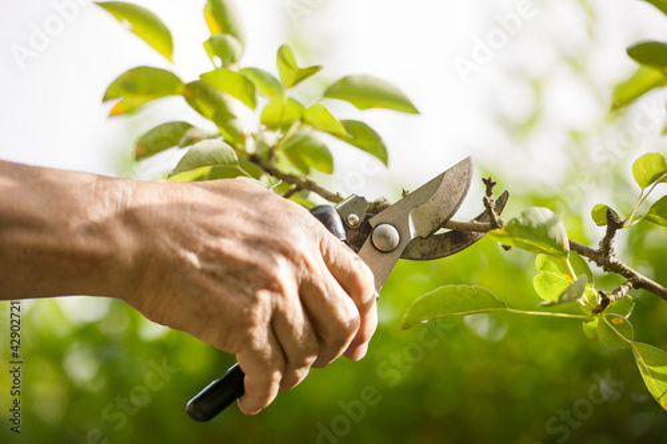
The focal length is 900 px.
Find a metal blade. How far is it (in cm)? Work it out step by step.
Pixel: (416, 216)
Opposite edges: (368, 264), (471, 163)
Span in pixels = sqrt((471 - 368)^2 + (264 - 163)^2) = 144 px
Actual span ≈ 7.8 cm
Distance from the camera = focal length * actual span / span in pixels = 900 * 7.8 / 144 = 48.8 cm
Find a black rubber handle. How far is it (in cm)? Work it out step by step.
Pixel: (234, 374)
Opposite edges: (202, 422), (335, 208)
Span in pixels = sqrt((335 - 202)^2 + (422 - 208)^2) = 252 px
Actual span ≈ 12.6 cm
Distance from the camera = focal length * actual span / span in pixels = 900 * 12.6 / 252 = 45.0 cm
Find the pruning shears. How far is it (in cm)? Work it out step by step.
Pixel: (379, 248)
Opposite edges: (187, 408), (470, 174)
Span in pixels = sqrt((470 - 187)^2 + (408 - 174)^2) = 367 px
Actual span ≈ 20.0 cm
Distance from the camera = focal length * actual span / span in pixels = 900 * 20.0 / 367 = 49.0 cm
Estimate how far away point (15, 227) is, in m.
0.40
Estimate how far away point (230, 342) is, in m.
0.42
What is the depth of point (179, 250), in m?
0.42
